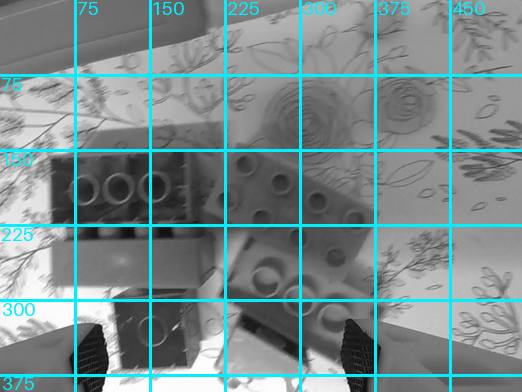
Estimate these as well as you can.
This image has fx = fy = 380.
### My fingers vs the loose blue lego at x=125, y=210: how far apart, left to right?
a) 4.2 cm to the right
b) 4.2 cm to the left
b

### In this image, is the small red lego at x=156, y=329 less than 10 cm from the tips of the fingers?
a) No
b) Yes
b

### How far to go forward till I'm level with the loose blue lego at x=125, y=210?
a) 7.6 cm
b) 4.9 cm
a

